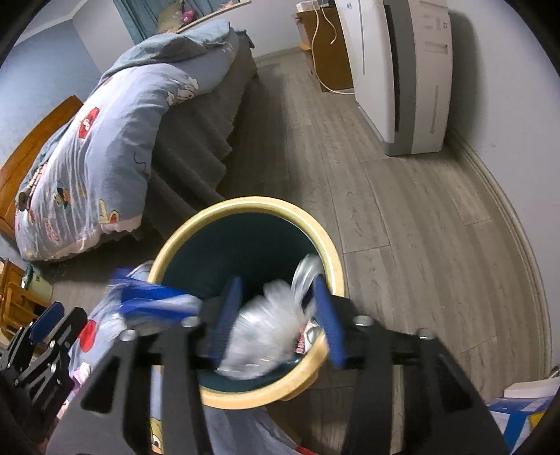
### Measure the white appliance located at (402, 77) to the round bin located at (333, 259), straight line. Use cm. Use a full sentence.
The white appliance located at (402, 77) and the round bin located at (333, 259) are 53.1cm apart.

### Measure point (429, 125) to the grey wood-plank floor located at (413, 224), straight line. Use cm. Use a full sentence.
Point (429, 125) and the grey wood-plank floor located at (413, 224) are 33.5cm apart.

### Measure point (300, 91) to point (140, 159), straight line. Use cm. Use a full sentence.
Point (300, 91) and point (140, 159) are 115.3cm apart.

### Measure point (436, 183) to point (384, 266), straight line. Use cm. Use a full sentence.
Point (436, 183) and point (384, 266) are 32.7cm apart.

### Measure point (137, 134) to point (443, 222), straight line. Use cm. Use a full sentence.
Point (137, 134) and point (443, 222) are 67.7cm apart.

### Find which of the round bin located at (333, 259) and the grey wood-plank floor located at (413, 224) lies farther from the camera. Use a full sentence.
Of the round bin located at (333, 259) and the grey wood-plank floor located at (413, 224), the one sitting further away is the grey wood-plank floor.

